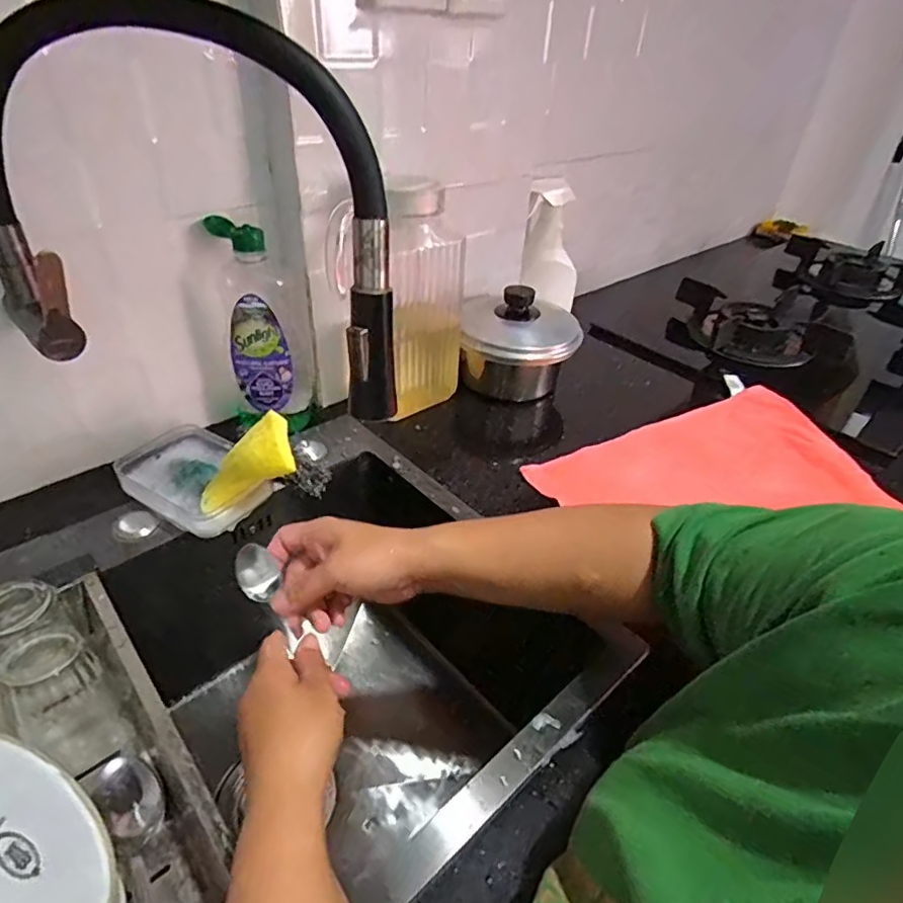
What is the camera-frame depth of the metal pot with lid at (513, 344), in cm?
73.6
